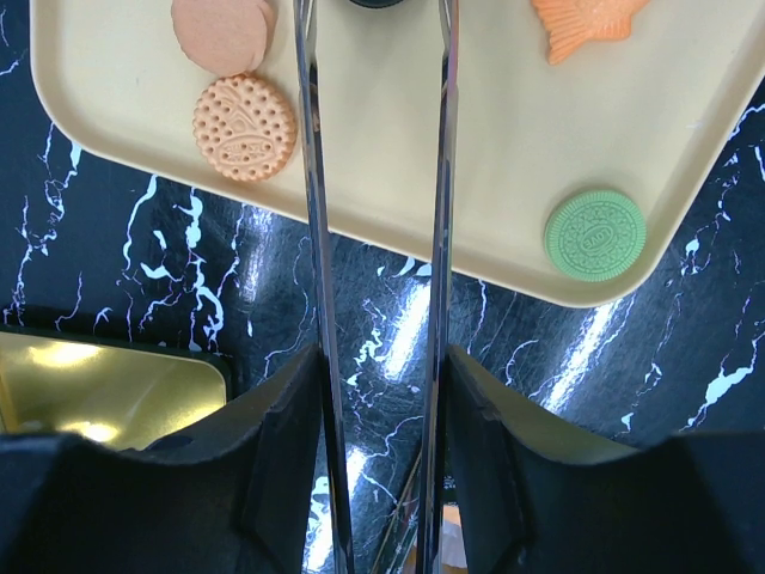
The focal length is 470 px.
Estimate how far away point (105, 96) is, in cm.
22.7
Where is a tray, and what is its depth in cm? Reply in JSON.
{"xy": [636, 114], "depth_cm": 20.5}
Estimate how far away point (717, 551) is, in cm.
3.0
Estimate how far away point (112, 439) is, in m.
0.314
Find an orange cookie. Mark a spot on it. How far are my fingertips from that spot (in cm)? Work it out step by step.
Where the fingertips would meet: at (381, 353), depth ≈ 14.9 cm
Orange cookie: at (245, 126), depth ≈ 21.5 cm
Forward = object depth - fingertip depth = 21.5 - 14.9 = 6.6 cm
Right of the fingertips ≈ -6.3 cm
Down from the fingertips ≈ -9.6 cm
Total distance = sqrt(forward^2 + right^2 + down^2) = sqrt(6.6^2 + (-6.3)^2 + (-9.6)^2) = 13.2 cm
